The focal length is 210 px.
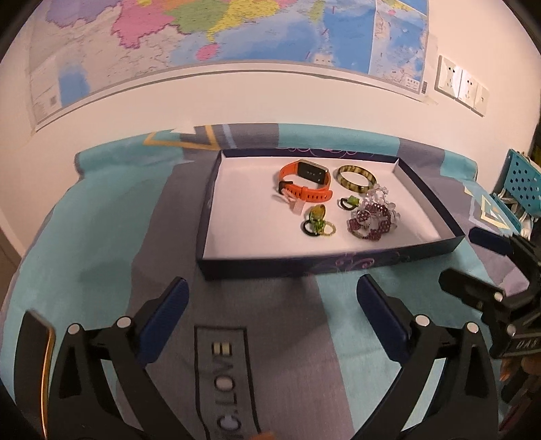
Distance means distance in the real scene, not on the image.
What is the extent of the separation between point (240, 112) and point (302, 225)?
0.756ft

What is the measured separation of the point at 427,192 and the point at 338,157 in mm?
149

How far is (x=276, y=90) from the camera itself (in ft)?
0.977

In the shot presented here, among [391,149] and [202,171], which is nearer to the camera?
[202,171]

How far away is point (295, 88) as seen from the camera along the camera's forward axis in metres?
0.296

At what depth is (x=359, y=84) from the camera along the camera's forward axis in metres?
0.290

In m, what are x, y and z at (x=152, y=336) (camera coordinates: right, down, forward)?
(-0.047, 0.047, 0.065)

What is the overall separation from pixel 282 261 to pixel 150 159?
1.043ft

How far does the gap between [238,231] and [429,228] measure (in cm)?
24.6

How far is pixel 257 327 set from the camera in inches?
5.52

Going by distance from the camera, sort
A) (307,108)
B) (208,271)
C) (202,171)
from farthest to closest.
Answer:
(307,108), (202,171), (208,271)

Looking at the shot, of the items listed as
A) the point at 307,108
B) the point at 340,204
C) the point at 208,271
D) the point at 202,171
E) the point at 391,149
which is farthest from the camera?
the point at 391,149

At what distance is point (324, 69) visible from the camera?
0.899ft

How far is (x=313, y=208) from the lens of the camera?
22.3cm

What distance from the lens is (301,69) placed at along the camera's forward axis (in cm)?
27.3

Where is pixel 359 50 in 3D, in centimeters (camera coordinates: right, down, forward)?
(15.3, -29.1, 24.5)

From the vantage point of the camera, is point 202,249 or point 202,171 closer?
point 202,249

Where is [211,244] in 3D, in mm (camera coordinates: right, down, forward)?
(-55, 23, 190)

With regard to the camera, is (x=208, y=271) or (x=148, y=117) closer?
(x=208, y=271)

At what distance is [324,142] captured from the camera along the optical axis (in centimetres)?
34.2

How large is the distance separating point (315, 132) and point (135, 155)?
33.1 cm

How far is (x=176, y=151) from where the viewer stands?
328mm

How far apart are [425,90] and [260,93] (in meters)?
0.347
